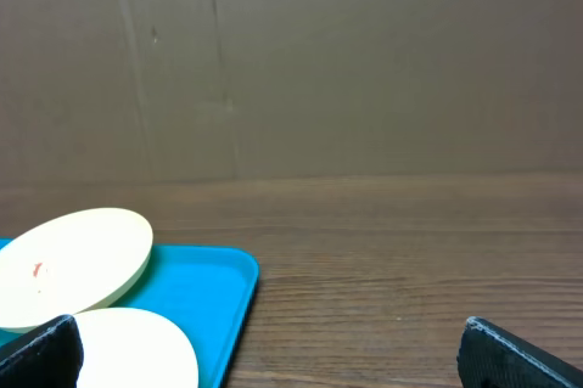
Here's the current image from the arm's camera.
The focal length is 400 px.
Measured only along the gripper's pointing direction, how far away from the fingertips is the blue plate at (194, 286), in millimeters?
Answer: Along the gripper's pointing direction, the blue plate at (194, 286) lies ahead of the fingertips by 253 millimeters.
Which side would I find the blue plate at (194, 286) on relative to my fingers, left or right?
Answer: The blue plate at (194, 286) is positioned to the gripper's left.
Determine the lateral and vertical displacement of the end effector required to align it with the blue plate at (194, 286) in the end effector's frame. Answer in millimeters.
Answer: To line the gripper up with the blue plate at (194, 286) in its own frame, it should move 77 millimeters left and 182 millimeters down.
